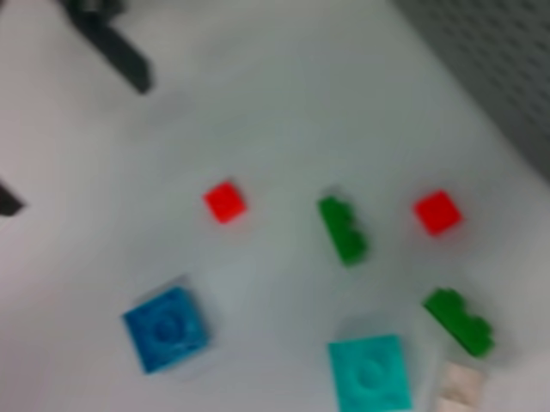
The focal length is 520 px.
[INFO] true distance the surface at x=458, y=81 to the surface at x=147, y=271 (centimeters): 18.3
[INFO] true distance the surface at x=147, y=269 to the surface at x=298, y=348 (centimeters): 8.8
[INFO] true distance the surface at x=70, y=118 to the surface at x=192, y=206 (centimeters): 9.3
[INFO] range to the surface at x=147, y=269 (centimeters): 27.0
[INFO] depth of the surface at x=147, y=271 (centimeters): 27.0
